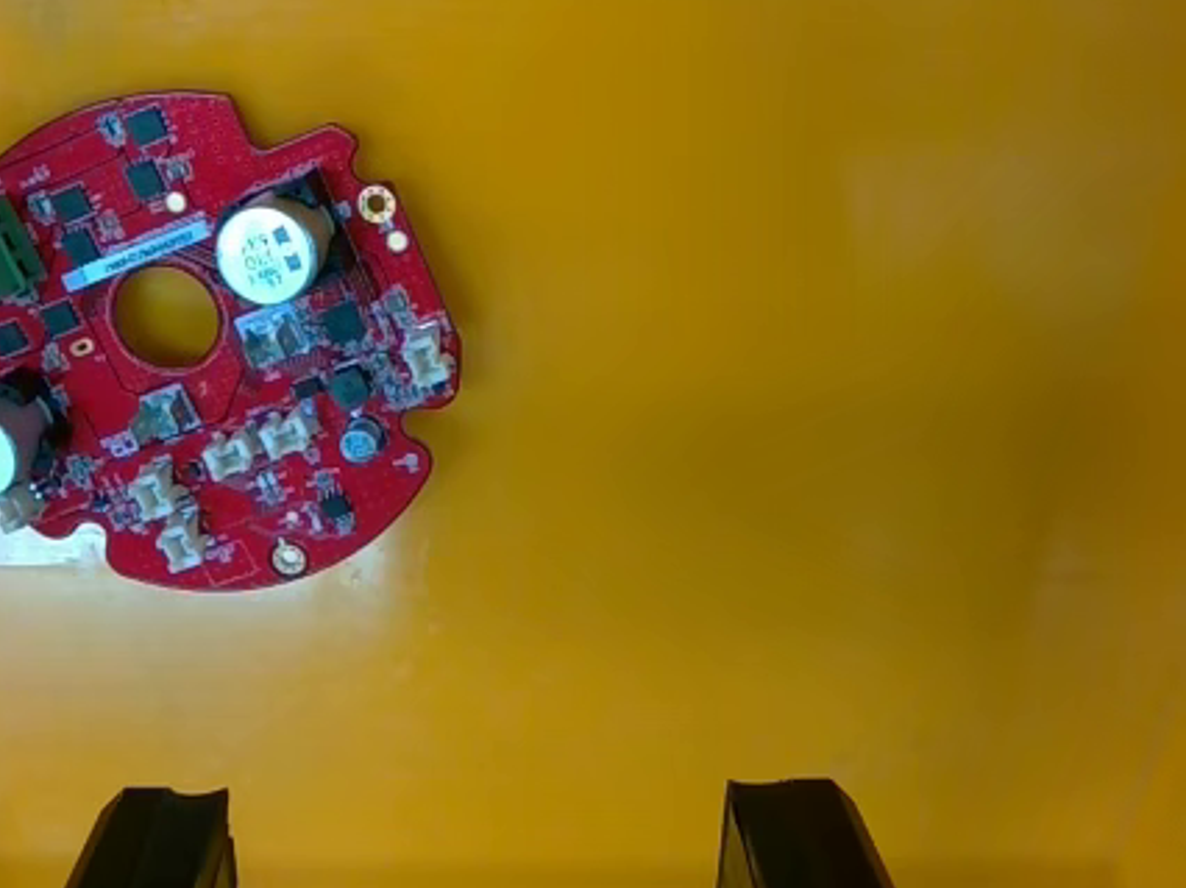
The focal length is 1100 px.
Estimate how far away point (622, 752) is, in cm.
24.5
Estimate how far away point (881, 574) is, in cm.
22.2
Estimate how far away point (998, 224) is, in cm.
18.7
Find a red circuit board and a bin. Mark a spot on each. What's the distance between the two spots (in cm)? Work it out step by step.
Red circuit board: pixel (377, 299), depth ~ 18.4 cm
Bin: pixel (769, 4), depth ~ 17.1 cm
Offset across the image ~ 7.8 cm
Depth offset = 18.4 - 17.1 = 1.3 cm
Straight-line distance = sqrt(offset across the image**2 + depth offset**2) = sqrt(7.8**2 + 1.3**2) = 7.9 cm
